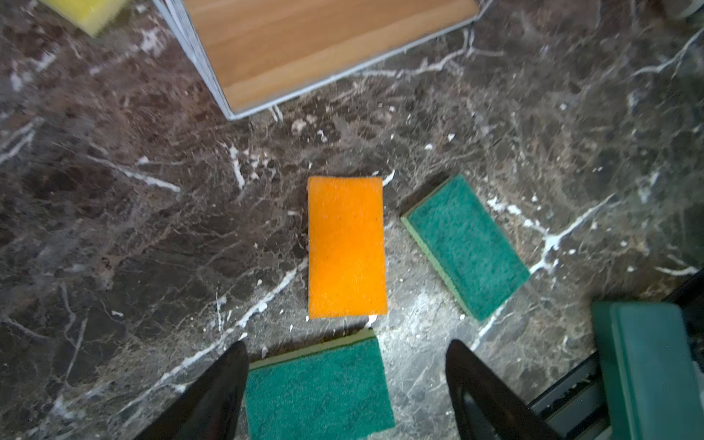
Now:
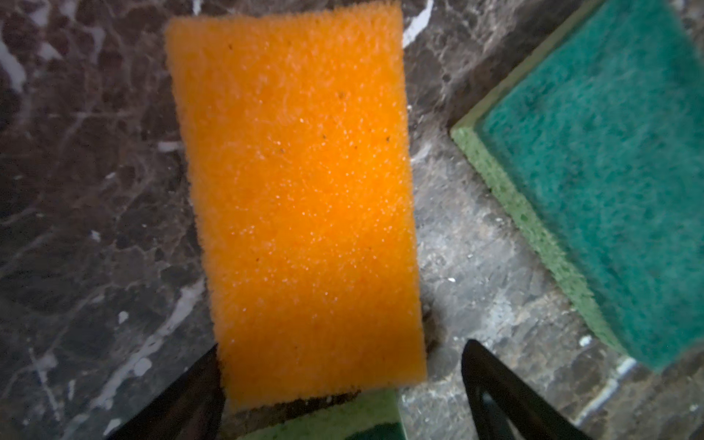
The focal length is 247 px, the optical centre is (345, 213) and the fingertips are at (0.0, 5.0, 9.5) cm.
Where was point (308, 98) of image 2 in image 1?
[351, 203]
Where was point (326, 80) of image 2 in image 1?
[357, 198]
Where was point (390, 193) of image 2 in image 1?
[376, 238]
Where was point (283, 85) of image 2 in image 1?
[343, 199]
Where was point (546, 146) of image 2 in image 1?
[431, 226]
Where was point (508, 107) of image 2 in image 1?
[416, 212]
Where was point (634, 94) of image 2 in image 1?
[460, 211]
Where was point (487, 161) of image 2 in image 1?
[412, 230]
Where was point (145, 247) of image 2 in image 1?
[275, 252]
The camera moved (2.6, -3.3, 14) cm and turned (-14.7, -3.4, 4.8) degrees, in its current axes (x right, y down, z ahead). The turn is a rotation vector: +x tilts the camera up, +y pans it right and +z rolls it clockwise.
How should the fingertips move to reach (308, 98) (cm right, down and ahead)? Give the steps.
Match in image 1: (351, 203)
Lens distortion: small
Without the rotation = (351, 203) rotated by (14.7, 3.4, -4.8) degrees = (363, 136)
Parallax in x = 363 − 308 = 55 px
Pixels from centre = 363 − 345 = 18 px
Depth = (focal length × move right − pixels from centre × move ahead) / parallax = (247 × 2.6 − 18 × 14) / 55 = (642.2 − 252) / 55 = 390.2 / 55 = 7.1 cm
Right of the camera ≈ -1.1 cm
Down from the camera ≈ -3.1 cm
Offset = (right, down, depth) − fingertips = (-1.1, -3.1, 7.1) − (0.0, 5.0, 9.5) = (-1.1, -8.1, -2.4) cm
Between the fingers? no
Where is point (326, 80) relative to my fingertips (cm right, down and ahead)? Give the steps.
Match in image 1: (357, 198)
Lens distortion: small, but non-square pixels can throw off triangulation
Depth ≈ 7.7 cm
Right of the camera ≈ -0.6 cm
Down from the camera ≈ -3.9 cm
Offset = (right, down, depth) − fingertips = (-0.6, -3.9, 7.7) − (0.0, 5.0, 9.5) = (-0.6, -8.9, -1.8) cm
Between the fingers? no
